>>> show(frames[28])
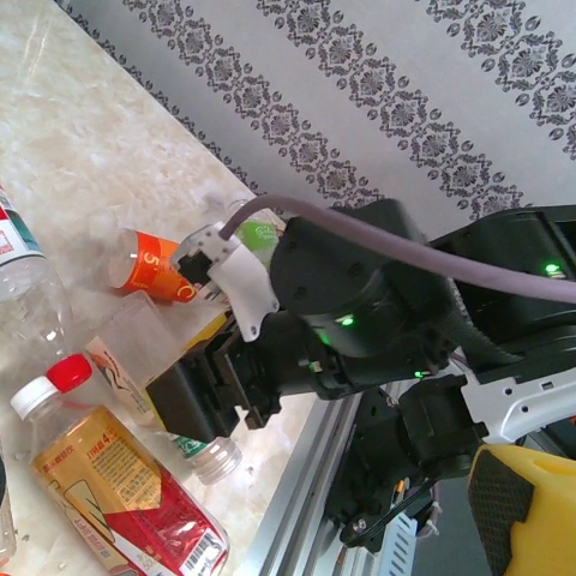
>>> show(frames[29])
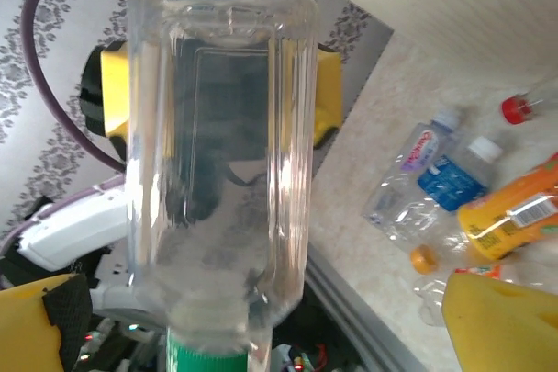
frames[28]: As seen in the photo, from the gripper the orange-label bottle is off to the left.
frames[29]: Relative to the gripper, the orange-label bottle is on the right.
